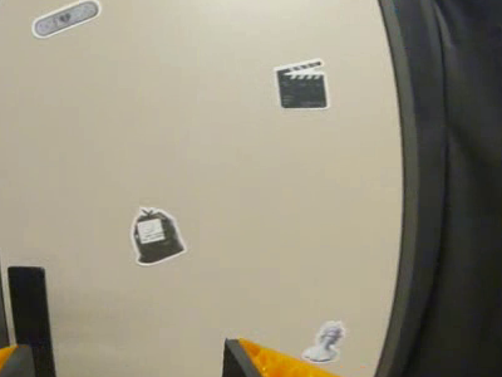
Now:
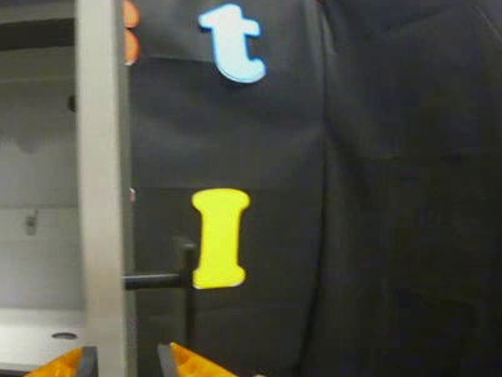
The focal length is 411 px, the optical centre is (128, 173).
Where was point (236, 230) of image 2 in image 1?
hidden
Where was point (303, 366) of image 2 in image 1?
[404, 376]
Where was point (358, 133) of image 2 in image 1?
[479, 131]
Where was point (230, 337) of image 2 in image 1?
hidden
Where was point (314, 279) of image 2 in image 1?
[428, 287]
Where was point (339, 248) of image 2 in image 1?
[456, 253]
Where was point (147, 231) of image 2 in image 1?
hidden
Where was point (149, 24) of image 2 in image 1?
hidden
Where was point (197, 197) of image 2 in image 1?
hidden
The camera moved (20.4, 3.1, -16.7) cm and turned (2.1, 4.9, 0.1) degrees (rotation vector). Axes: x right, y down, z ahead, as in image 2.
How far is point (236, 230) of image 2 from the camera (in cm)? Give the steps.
Match in image 1: hidden, so can't triangulate
Depth ≈ 109.3 cm
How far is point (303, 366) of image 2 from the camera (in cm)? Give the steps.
Match in image 1: (404, 376)
Lens distortion: too large to triangulate
Depth ≈ 111.0 cm
